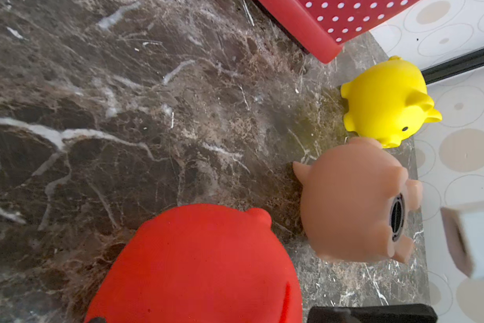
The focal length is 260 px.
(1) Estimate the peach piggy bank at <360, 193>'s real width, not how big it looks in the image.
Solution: The peach piggy bank at <360, 193> measures 4.6 in across.
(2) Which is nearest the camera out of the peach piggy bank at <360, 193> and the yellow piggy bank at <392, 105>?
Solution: Weighing the peach piggy bank at <360, 193> against the yellow piggy bank at <392, 105> for camera distance, the nearer is the peach piggy bank.
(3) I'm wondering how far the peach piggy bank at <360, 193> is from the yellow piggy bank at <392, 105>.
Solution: In the real scene, the yellow piggy bank at <392, 105> and the peach piggy bank at <360, 193> are separated by 7.7 in, point to point.
